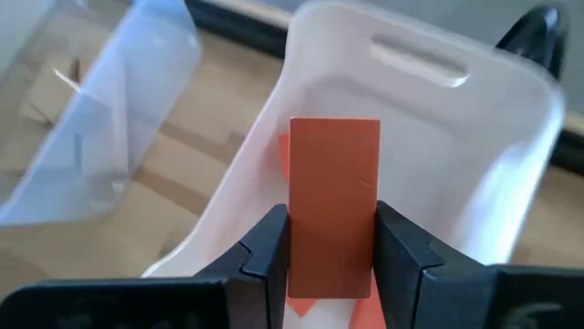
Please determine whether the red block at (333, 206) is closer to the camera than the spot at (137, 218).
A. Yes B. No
A
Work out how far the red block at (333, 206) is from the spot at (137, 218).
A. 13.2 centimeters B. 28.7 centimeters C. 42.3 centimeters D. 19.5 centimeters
D
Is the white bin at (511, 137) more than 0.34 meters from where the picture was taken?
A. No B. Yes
A
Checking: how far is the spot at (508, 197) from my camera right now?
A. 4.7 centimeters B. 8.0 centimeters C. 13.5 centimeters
C
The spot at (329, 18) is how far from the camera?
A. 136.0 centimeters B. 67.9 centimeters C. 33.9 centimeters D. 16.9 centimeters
D
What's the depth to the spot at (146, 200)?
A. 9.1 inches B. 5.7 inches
A
